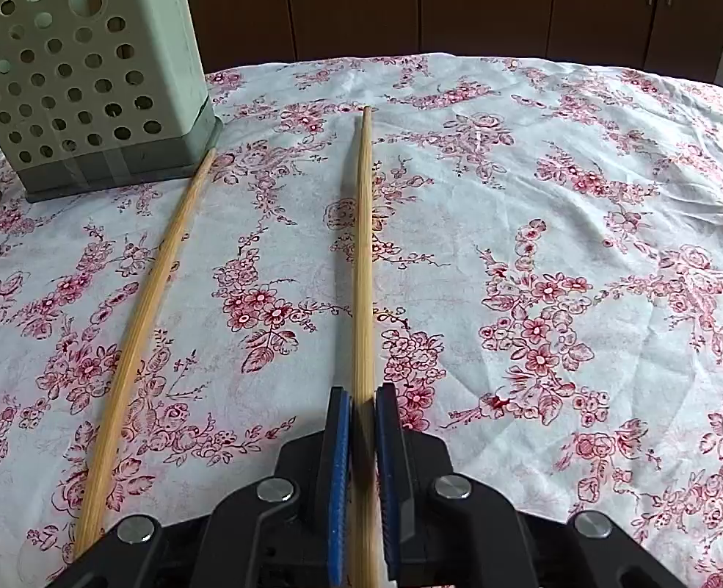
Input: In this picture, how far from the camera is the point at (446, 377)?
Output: About 14 cm.
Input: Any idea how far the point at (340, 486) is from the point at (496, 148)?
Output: About 20 cm.
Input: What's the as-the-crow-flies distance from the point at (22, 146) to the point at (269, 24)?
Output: About 122 cm.
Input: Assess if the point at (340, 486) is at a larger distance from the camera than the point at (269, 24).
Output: No.
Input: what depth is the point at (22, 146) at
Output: About 20 cm.
